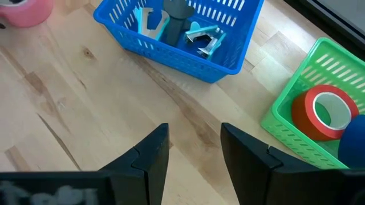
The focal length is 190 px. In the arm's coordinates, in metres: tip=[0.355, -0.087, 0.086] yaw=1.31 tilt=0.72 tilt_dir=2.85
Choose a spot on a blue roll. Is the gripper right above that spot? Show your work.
Blue roll: pixel (354, 144)
Where the gripper would land: (188, 150)
Offset right in the picture ≈ 0.153 m
Offset up in the picture ≈ 0.001 m
Picture right, in the arm's axes = (cos(yaw), sin(yaw)) = (cos(1.31), sin(1.31)) = (0.258, 0.966)
Picture up, in the arm's axes = (-sin(yaw), cos(yaw)) = (-0.966, 0.258)
Move = offset right × picture right + offset up × picture up = 0.153 × (0.258, 0.966) + 0.001 × (-0.966, 0.258) = (0.039, 0.148) m
Target = tip + move = (0.355, -0.087) + (0.039, 0.148) = (0.394, 0.061) m
Length of the move = √(0.039² + 0.148²) = 0.153 m
Lined up (within 0.02 m)? 0.153 ≥ 0.02, so no
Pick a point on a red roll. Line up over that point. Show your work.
Red roll: pixel (308, 120)
Where the gripper would land: (188, 150)
Offset right in the picture ≈ 0.124 m
Offset up in the picture ≈ 0.028 m
Picture right, in the arm's axes = (cos(yaw), sin(yaw)) = (cos(1.31), sin(1.31)) = (0.258, 0.966)
Picture up, in the arm's axes = (-sin(yaw), cos(yaw)) = (-0.966, 0.258)
Move = offset right × picture right + offset up × picture up = 0.124 × (0.258, 0.966) + 0.028 × (-0.966, 0.258) = (0.005, 0.127) m
Target = tip + move = (0.355, -0.087) + (0.005, 0.127) = (0.360, 0.040) m
Length of the move = √(0.005² + 0.127²) = 0.127 m
Lined up before the move (within 0.02 m)? 0.127 ≥ 0.02, so no
